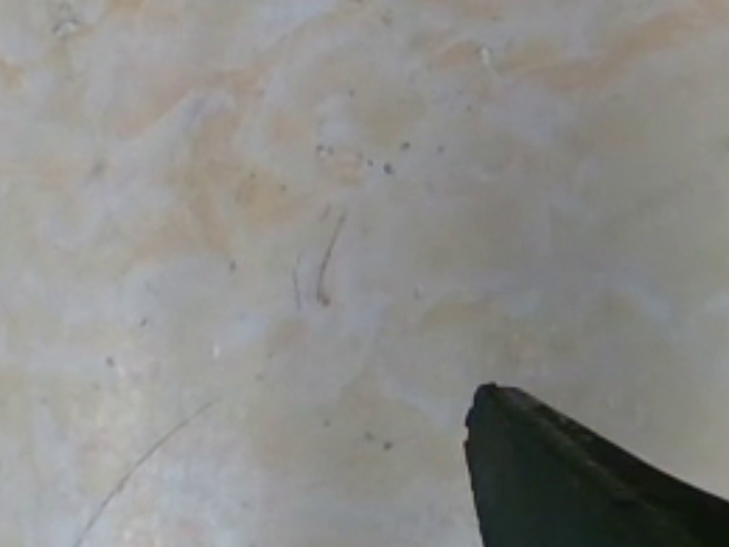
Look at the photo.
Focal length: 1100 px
Input: Estimate the camera's range to point (365, 18).
[A] 156 mm
[B] 314 mm
Output: B
Input: For this image, determine the depth of point (550, 7).
[A] 1045 mm
[B] 557 mm
[C] 158 mm
[D] 297 mm
Output: D
Input: Find which of point (79, 478) and point (623, 225) lies farther from the camera.
[A] point (79, 478)
[B] point (623, 225)
Output: A
